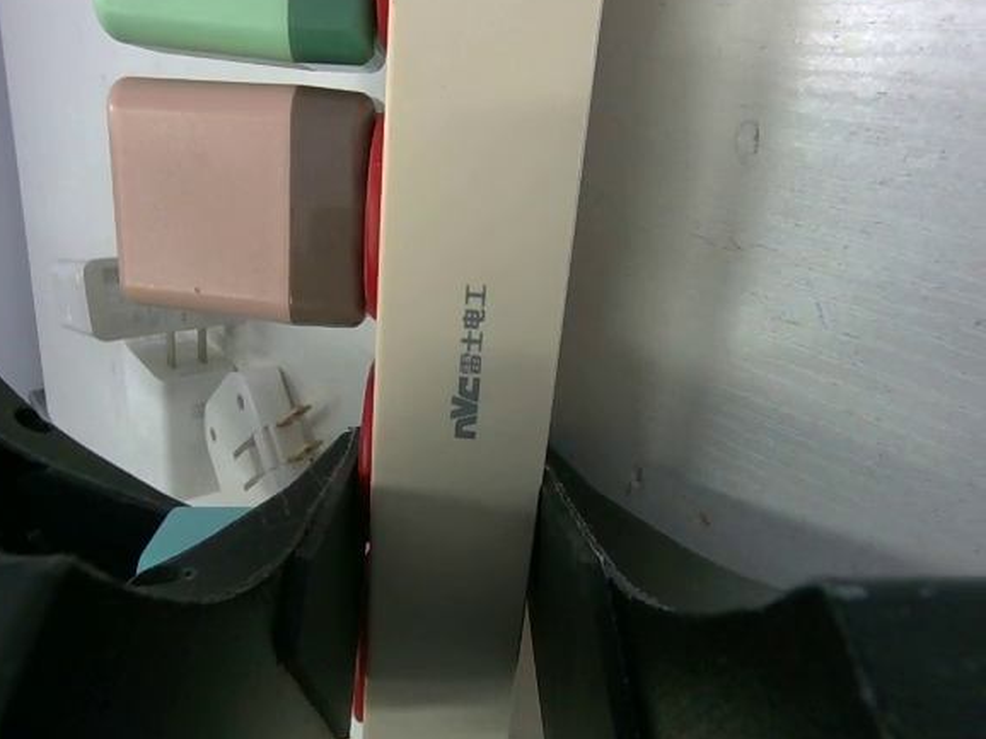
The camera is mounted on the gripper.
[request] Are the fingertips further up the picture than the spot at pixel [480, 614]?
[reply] Yes.
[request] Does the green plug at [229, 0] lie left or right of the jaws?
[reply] Looks like left.
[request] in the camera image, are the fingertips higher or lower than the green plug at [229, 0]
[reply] The fingertips are lower in the camera image.
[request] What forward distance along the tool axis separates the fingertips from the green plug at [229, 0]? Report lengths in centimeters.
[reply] Something like 2.4 centimeters.
